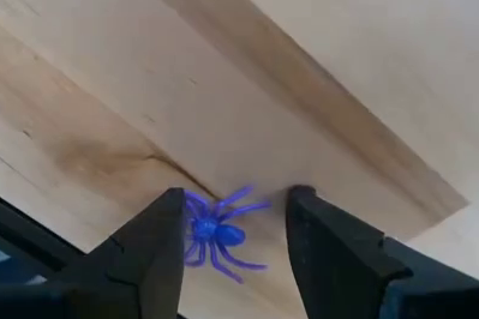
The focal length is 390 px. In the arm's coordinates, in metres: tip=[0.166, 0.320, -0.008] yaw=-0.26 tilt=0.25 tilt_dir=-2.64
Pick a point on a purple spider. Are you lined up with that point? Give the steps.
Purple spider: pixel (216, 234)
Going straight down, the gripper lands at: (240, 203)
Gap right in the image ≈ -0.006 m
Gap up in the image ≈ -0.012 m
Image right, in the arm's axes = (cos(yaw), sin(yaw)) = (cos(-0.26), sin(-0.26)) = (0.966, -0.257)
Image up, in the arm's axes = (-sin(yaw), cos(yaw)) = (0.257, 0.966)
Move = gap right × image right + gap up × image up = -0.006 × (0.966, -0.257) + (-0.012) × (0.257, 0.966) = (-0.009, -0.010) m
New position = tip + move = (0.166, 0.320) + (-0.009, -0.010) = (0.157, 0.310) m
Length of the move = √((-0.009)² + (-0.010)²) = 0.013 m
Lined up (within 0.02 m)? 0.013 < 0.02, so yes
